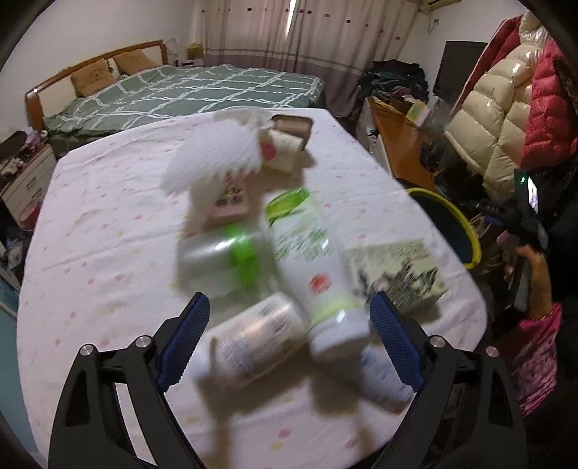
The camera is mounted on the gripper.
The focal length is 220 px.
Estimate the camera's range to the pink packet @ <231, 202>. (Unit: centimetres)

Close to 20.8 centimetres.

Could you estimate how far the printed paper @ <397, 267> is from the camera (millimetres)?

That's 195 millimetres.

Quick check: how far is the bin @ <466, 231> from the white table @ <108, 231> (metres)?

Straight line: 0.691 metres.

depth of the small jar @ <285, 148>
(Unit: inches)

The depth is 10.8 inches.

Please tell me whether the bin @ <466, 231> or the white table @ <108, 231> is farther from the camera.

That's the bin.

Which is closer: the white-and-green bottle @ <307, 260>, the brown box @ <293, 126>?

Pretty sure it's the white-and-green bottle.

